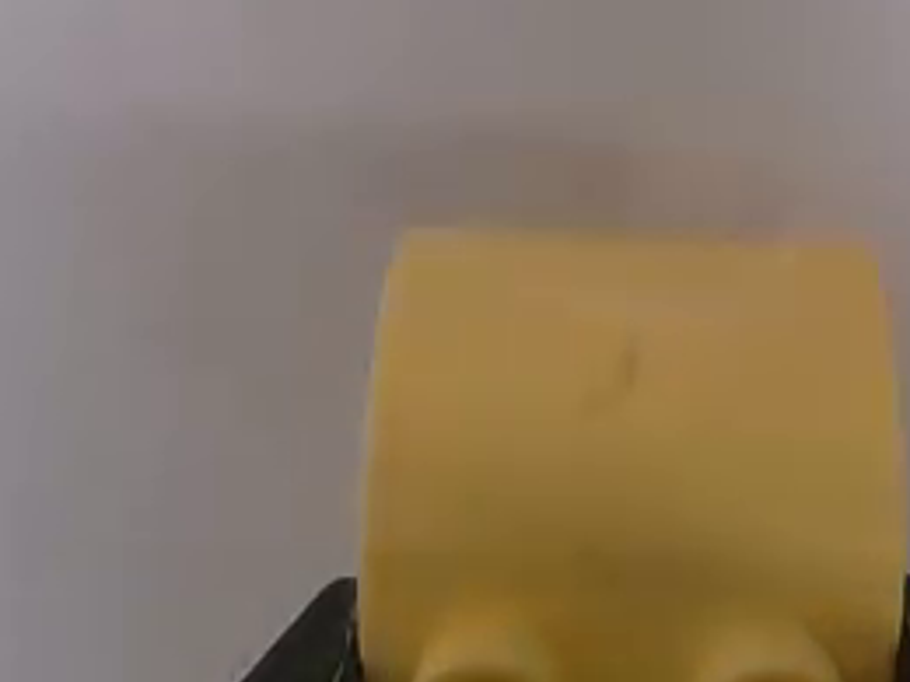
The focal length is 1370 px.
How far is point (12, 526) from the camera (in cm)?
12.2
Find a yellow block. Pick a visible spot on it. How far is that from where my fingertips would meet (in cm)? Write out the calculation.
Where the fingertips would meet: pixel (607, 659), depth ≈ 9.5 cm
Yellow block: pixel (635, 519), depth ≈ 8.1 cm
Forward = object depth - fingertip depth = 8.1 - 9.5 = -1.4 cm
Right of the fingertips ≈ 0.2 cm
Down from the fingertips ≈ -1.3 cm
Straight-line distance = √(forward² + right² + down²) = √((-1.4)² + 0.2² + (-1.3)²) = 1.9 cm
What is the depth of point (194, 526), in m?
0.121
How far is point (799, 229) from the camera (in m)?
0.113
